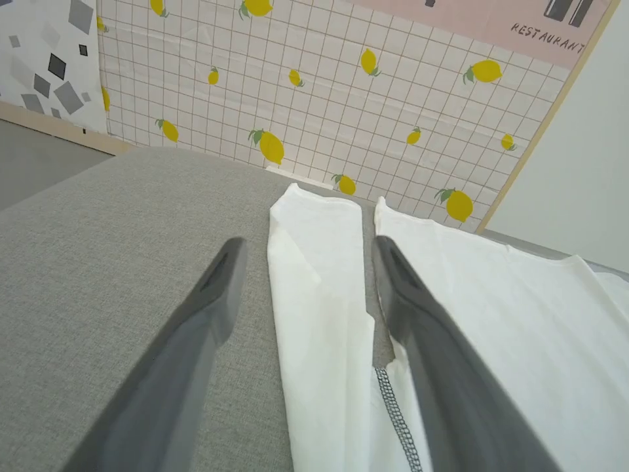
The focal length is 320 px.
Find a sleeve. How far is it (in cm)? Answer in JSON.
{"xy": [318, 288], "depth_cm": 29.1}
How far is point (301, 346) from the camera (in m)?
0.240
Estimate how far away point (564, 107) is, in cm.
90.8
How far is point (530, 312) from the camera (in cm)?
32.4
